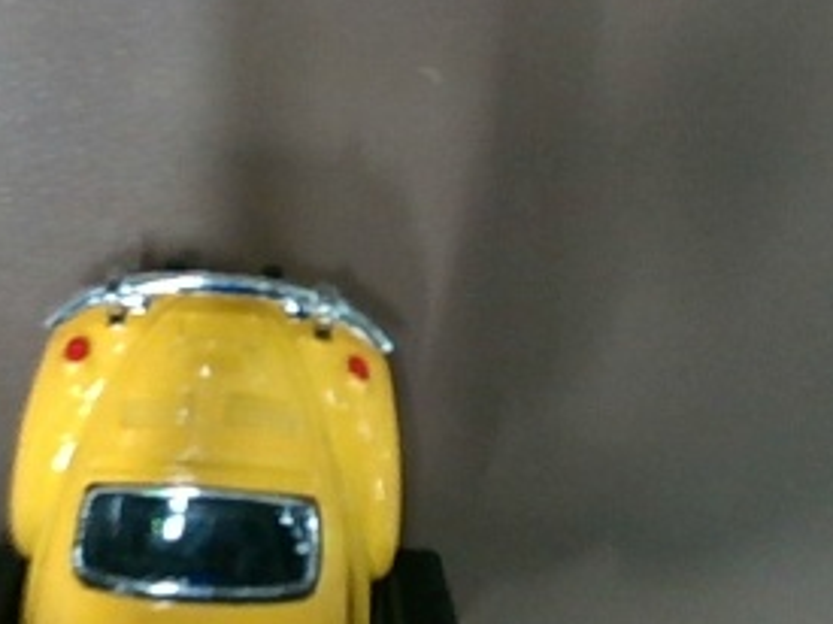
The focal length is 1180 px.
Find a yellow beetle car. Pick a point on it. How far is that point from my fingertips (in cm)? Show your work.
Where the fingertips would meet: pixel (208, 611), depth ≈ 16.4 cm
Yellow beetle car: pixel (207, 449), depth ≈ 13.0 cm
Ahead = object depth - fingertip depth = 13.0 - 16.4 = -3.4 cm
Right of the fingertips ≈ 0.2 cm
Down from the fingertips ≈ -3.1 cm
Distance = √(ahead² + right² + down²) = √((-3.4)² + 0.2² + (-3.1)²) = 4.6 cm
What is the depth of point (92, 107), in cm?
13.8
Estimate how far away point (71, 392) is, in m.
0.136
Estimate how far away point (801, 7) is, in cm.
13.7
